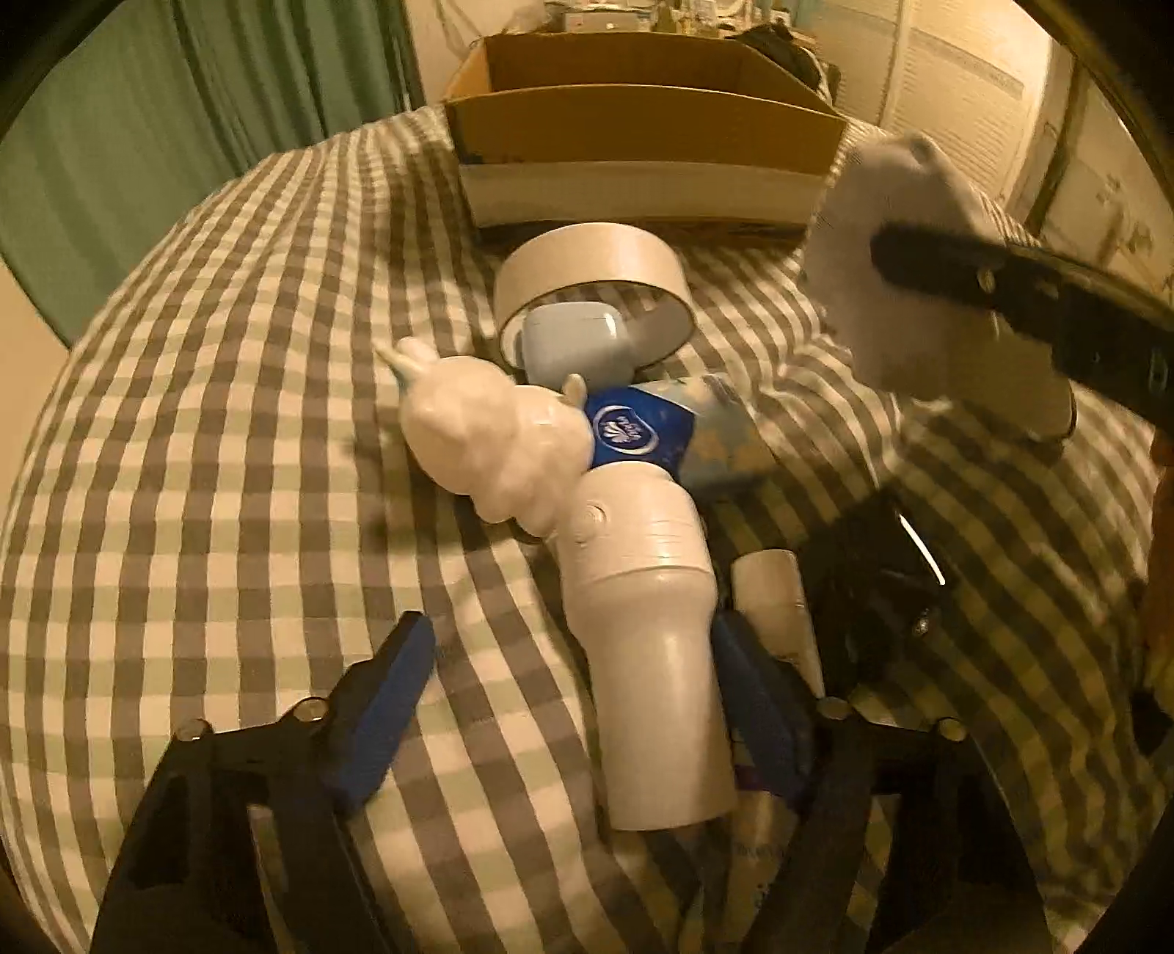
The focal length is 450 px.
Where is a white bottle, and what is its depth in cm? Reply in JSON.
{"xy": [633, 558], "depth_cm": 10.2}
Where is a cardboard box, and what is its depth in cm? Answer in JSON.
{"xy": [569, 127], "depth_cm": 15.7}
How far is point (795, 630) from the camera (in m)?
0.10
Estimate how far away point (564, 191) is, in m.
0.20
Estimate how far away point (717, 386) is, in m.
0.15
